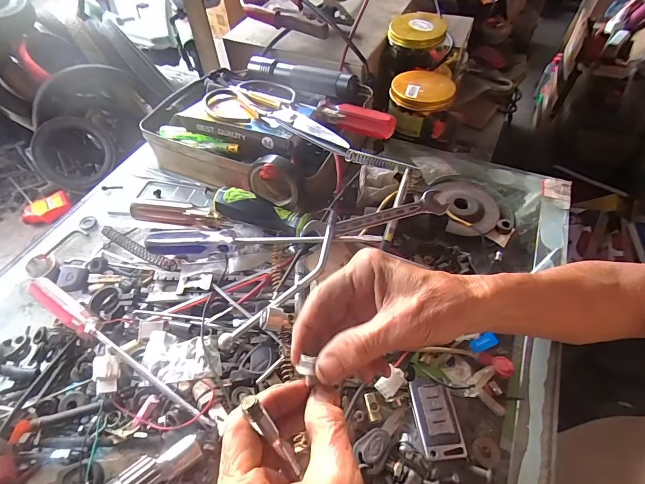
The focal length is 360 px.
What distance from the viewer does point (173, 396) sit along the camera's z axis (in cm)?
28.3

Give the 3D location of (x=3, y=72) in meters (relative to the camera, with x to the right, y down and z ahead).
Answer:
(-1.541, -0.820, 1.728)

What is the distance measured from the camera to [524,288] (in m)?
0.267

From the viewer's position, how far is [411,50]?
52.5 centimetres

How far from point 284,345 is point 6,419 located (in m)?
0.227

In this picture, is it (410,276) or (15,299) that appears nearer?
(410,276)

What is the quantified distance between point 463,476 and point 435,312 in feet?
0.450

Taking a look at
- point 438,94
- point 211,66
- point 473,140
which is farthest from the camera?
point 473,140

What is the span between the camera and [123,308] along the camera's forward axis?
0.331 metres

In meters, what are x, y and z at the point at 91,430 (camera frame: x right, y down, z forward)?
(-0.180, 0.147, 0.279)

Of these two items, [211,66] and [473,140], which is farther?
[473,140]

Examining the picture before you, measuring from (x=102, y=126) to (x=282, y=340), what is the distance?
7.220 ft

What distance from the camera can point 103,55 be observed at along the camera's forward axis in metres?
1.888

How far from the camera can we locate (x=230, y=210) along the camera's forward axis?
0.363 meters

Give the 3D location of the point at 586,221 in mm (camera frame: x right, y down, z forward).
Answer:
(882, -68, 1193)

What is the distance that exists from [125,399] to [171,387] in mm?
41

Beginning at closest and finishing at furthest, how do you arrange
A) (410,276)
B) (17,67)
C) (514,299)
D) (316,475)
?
1. (316,475)
2. (410,276)
3. (514,299)
4. (17,67)

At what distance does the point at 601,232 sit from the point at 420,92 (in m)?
1.067

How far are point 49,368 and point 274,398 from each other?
24.0 centimetres

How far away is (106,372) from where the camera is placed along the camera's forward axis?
29.1cm

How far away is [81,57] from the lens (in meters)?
1.906

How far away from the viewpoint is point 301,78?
1.477 feet
